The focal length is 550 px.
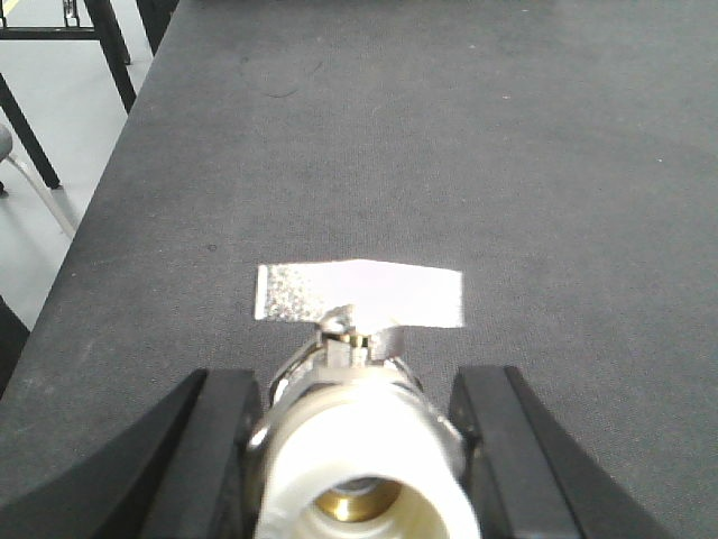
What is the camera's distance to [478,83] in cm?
67.6

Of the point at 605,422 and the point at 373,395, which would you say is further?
the point at 605,422

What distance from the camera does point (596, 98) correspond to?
0.648 meters

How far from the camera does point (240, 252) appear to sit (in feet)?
1.624

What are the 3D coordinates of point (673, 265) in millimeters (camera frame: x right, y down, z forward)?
(276, 17, 471)

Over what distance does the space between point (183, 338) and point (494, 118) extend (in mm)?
412

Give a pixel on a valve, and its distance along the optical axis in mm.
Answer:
(359,449), 89 mm

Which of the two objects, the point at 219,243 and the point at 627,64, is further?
the point at 627,64

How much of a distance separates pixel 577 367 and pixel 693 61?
20.41 inches

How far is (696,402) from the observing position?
384 millimetres

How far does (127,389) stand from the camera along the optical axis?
40.5 centimetres

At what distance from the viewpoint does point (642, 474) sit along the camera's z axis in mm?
352

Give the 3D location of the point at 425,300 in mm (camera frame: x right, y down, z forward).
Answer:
(22, 15, 152)

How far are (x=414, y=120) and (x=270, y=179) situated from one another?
0.183 metres

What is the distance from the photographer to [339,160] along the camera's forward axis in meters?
0.584

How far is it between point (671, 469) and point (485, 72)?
495 mm

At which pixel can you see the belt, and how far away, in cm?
(387, 292), 14.5 cm

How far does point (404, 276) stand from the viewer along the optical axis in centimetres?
15.0

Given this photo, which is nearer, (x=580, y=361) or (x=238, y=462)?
(x=238, y=462)
